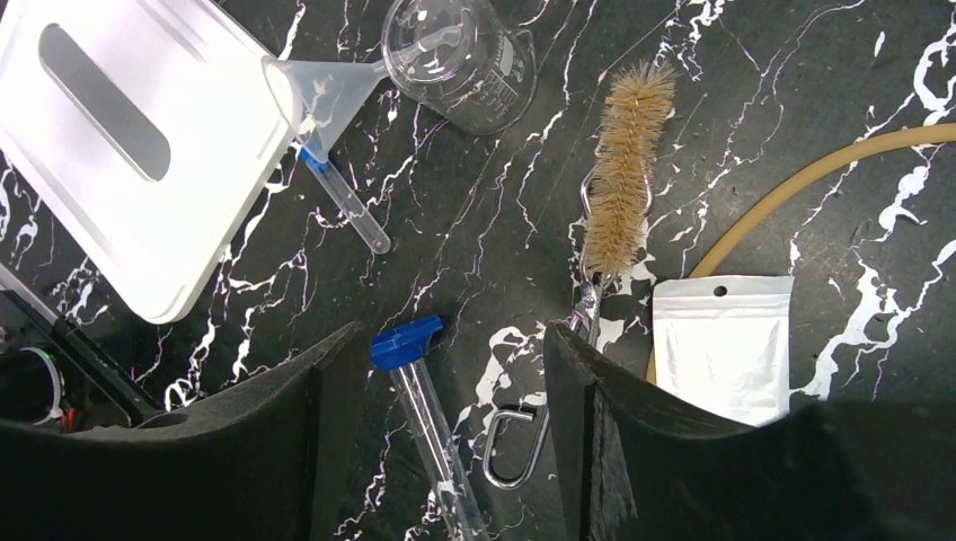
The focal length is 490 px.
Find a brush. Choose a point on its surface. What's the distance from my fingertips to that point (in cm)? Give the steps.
Where the fingertips would meet: pixel (453, 333), depth ≈ 14.9 cm
Brush: pixel (623, 169), depth ≈ 21.5 cm
Forward = object depth - fingertip depth = 21.5 - 14.9 = 6.6 cm
Right of the fingertips ≈ 7.2 cm
Down from the fingertips ≈ -6.4 cm
Straight-line distance = sqrt(forward^2 + right^2 + down^2) = sqrt(6.6^2 + 7.2^2 + (-6.4)^2) = 11.7 cm
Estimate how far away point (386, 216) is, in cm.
29.6
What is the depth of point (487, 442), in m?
0.277
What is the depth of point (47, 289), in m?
0.416
